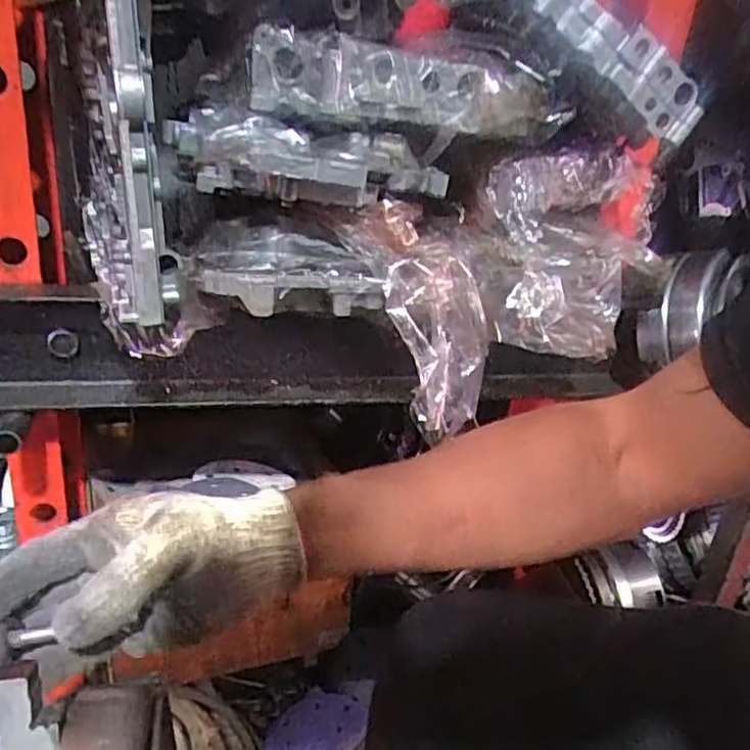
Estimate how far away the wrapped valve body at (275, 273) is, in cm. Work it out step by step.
Endpoints: (189, 265), (384, 282)
Actual size ≈ 14.5 cm
Apparent size = √((384 - 189)² + (282 - 265)²) = 196 px
Focal length ≈ 680 px
Depth = focal length × actual size / apparent size = 680 × 14.5 / 196 = 50.3 cm
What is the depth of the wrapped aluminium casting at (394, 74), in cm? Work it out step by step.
Endpoints: (250, 72), (573, 108)
Actual size ≈ 24.9 cm
Apparent size = √((573 - 250)² + (108 - 72)²) = 325 px
Depth = focal length × actual size / apparent size = 680 × 24.9 / 325 = 52.1 cm
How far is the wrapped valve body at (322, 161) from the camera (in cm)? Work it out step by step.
Endpoints: (164, 143), (445, 174)
Actual size ≈ 20.9 cm
Apparent size = √((445 - 164)² + (174 - 143)²) = 283 px
Depth = focal length × actual size / apparent size = 680 × 20.9 / 283 = 50.2 cm
